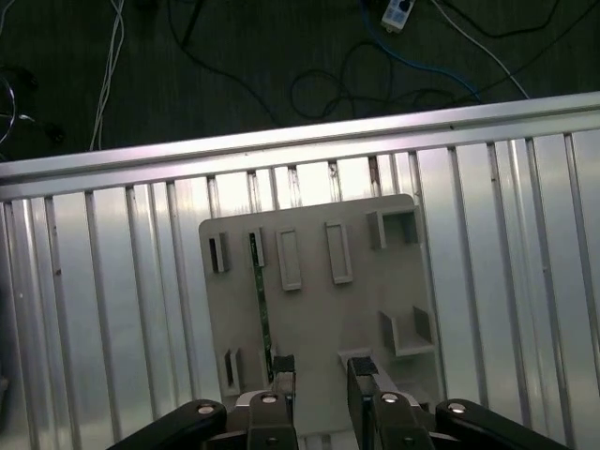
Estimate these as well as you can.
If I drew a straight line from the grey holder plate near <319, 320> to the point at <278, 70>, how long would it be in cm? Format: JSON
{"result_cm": 104.9}
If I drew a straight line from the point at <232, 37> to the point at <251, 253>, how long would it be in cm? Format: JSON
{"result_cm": 110.6}
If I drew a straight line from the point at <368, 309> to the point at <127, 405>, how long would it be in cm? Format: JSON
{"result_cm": 25.1}
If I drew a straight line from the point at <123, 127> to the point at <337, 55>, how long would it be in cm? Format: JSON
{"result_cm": 73.5}
